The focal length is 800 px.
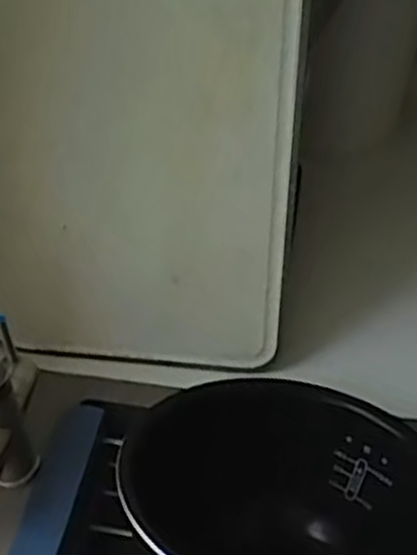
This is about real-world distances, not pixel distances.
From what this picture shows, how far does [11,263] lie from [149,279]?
11.4cm

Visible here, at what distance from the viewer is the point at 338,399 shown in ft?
1.977

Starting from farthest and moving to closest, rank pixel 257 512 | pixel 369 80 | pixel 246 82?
pixel 369 80
pixel 257 512
pixel 246 82

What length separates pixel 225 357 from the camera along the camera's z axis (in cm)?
66.2

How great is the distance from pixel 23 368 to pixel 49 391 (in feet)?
0.251

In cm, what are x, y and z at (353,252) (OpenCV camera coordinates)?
(20.7, -3.5, 116.6)

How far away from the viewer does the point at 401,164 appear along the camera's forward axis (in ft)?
3.477

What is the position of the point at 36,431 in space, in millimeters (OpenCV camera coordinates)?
(-142, 128, 652)

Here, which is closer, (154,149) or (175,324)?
(154,149)

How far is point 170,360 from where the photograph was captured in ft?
2.200

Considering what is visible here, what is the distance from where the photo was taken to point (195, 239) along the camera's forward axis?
0.605 m

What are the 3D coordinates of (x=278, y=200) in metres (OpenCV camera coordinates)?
(0.049, -0.055, 0.580)

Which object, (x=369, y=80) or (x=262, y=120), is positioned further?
(x=369, y=80)

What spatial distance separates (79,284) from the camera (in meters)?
0.644

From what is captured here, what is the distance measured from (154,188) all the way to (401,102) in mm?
473

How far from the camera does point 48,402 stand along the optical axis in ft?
2.148

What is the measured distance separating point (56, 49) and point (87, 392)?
279mm

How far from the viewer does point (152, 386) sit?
0.663 m

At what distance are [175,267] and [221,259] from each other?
0.125ft

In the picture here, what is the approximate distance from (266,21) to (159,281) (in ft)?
0.706

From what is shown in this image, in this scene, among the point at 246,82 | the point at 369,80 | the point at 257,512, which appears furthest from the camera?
the point at 369,80

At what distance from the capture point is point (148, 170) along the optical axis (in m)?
0.576
